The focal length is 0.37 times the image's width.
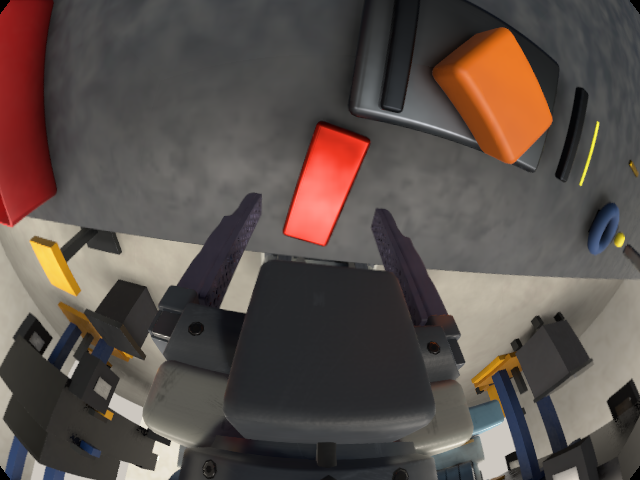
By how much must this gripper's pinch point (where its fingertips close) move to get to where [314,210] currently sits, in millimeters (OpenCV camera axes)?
(-4, -7, 55)

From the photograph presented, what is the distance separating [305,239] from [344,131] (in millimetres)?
113

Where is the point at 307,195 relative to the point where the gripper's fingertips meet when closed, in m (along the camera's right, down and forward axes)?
(-0.010, -0.020, 0.047)

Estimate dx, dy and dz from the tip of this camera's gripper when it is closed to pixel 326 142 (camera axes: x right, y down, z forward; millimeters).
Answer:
(7, -61, 20)

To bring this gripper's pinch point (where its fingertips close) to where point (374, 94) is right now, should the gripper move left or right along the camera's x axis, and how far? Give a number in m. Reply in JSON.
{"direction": "right", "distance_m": 0.042}

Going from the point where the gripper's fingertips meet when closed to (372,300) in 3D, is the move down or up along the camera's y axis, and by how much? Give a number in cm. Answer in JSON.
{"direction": "down", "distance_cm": 3.3}

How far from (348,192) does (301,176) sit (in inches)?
1.78

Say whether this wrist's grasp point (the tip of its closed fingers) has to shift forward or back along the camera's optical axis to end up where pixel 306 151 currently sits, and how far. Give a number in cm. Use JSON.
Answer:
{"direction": "forward", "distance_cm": 3.7}

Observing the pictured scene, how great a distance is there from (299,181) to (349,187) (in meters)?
0.046

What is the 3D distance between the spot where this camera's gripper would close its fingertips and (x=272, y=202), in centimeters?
8.2

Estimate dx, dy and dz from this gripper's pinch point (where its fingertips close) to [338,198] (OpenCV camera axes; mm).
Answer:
(18, -17, 48)

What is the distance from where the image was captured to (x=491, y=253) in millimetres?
267

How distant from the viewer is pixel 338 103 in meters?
0.180

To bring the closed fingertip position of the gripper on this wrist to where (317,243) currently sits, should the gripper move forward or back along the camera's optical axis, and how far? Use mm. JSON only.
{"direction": "forward", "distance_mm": 76}

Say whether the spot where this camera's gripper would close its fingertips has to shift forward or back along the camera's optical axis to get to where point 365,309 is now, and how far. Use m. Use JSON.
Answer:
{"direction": "back", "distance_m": 0.126}

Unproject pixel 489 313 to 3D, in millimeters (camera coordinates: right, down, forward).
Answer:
(1563, 678, 1714)

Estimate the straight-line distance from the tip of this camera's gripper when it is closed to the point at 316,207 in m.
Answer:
0.054

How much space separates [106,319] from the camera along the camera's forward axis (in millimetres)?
1136

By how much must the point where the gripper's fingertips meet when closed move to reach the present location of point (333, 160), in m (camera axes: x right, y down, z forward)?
(0.013, -0.047, 0.028)

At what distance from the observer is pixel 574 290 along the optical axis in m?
1.672
